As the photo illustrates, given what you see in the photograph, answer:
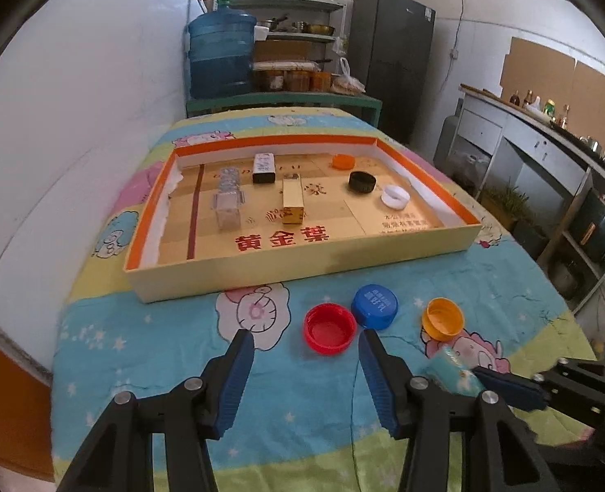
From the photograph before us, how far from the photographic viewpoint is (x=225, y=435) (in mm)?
95

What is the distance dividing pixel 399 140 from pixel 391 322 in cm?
232.6

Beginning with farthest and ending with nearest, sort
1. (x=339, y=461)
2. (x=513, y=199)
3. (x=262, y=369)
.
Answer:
(x=513, y=199)
(x=262, y=369)
(x=339, y=461)

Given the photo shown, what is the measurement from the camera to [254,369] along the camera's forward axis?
0.412ft

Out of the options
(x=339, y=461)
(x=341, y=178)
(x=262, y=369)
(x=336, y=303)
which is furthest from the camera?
(x=341, y=178)

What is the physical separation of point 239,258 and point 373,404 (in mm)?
114

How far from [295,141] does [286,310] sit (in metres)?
0.26

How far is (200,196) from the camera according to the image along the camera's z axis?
249mm

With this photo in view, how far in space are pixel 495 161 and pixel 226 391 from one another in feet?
4.81

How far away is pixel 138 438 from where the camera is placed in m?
0.05

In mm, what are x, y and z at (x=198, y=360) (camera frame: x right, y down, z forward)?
(-60, 64, 125)

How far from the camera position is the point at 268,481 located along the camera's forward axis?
0.08 meters

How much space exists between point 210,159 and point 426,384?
0.34 meters

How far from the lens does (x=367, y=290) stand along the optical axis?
15.6 cm

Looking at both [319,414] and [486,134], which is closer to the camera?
[319,414]

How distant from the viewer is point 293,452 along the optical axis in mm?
92

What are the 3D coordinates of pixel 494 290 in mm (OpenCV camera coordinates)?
(178, 36, 181)

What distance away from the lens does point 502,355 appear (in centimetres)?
13.1

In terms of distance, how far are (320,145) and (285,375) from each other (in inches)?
12.30

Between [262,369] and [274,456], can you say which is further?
[262,369]

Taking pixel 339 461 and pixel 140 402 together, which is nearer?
pixel 140 402

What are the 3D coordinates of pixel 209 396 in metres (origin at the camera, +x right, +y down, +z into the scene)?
(-0.031, 0.049, 0.068)

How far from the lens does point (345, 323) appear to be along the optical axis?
14.5 cm
